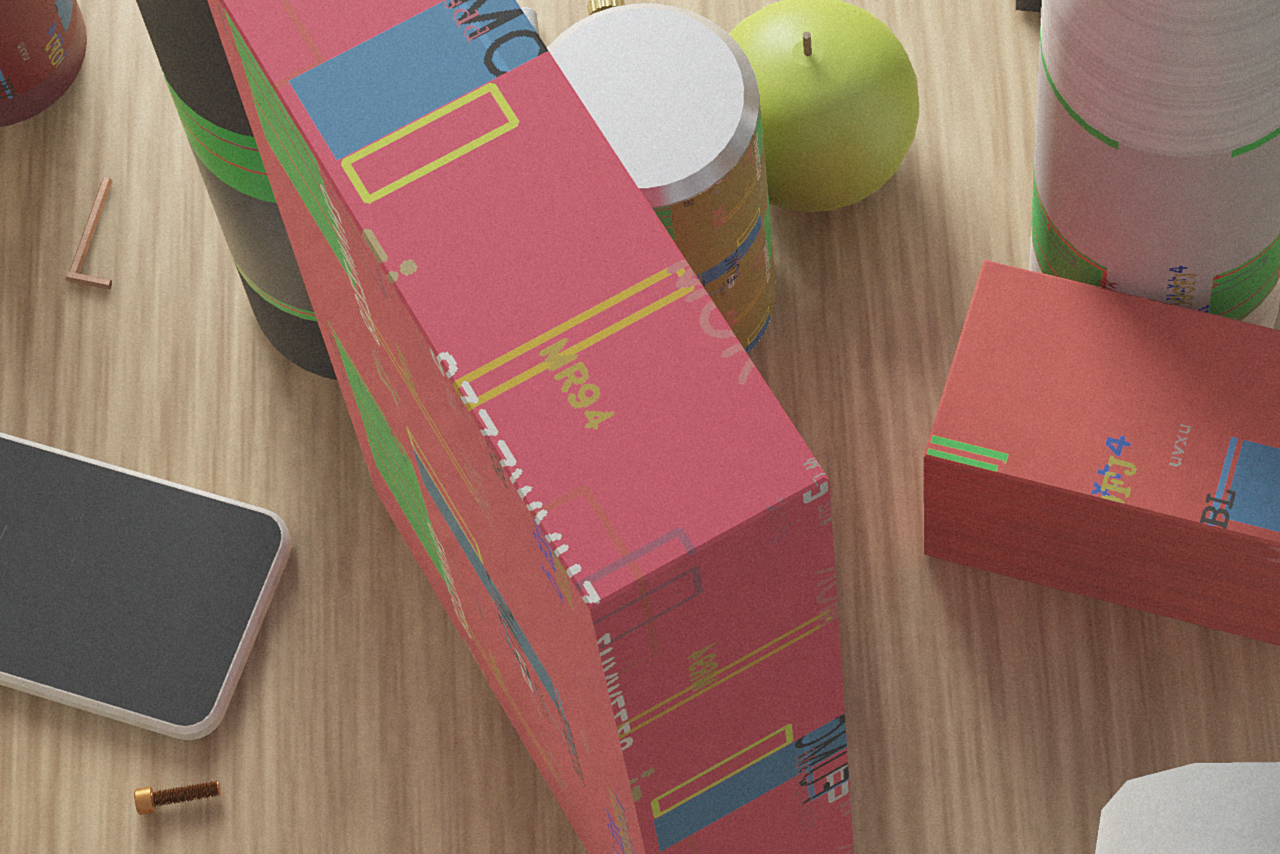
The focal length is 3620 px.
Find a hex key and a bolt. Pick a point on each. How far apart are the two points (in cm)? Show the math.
Hex key: at (87, 239), depth ≈ 113.6 cm
Bolt: at (173, 795), depth ≈ 105.1 cm
Difference across the image ≈ 17.0 cm
Depth difference = 113.6 − 105.1 = 8.5 cm
Straight-line distance = √(difference across the image² + depth difference²) = √(17.0² + 8.5²) = 19.0 cm
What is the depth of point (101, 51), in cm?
116.9
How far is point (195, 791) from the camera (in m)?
1.051
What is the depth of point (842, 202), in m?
1.097
